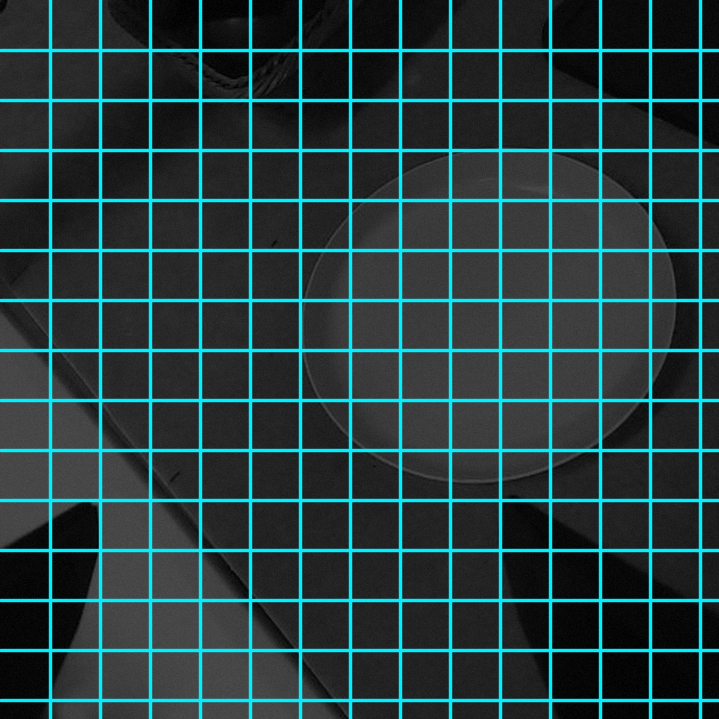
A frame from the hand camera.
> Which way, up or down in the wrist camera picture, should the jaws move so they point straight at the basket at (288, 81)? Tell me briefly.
In the picture, up.
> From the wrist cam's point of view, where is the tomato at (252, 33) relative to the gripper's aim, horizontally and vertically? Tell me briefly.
Approximately 31 mm to the left and 109 mm up.
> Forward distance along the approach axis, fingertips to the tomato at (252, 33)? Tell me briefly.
About 383 mm.
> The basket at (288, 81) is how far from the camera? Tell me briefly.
421 mm, roughly.
